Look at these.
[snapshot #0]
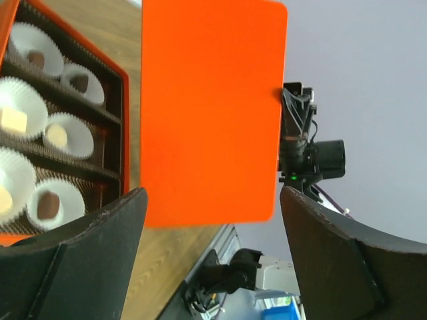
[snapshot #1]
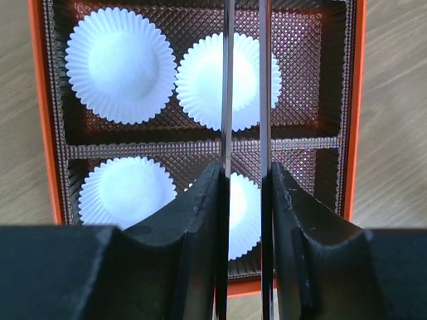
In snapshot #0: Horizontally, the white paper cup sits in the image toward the left.
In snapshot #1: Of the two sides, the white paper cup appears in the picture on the left.
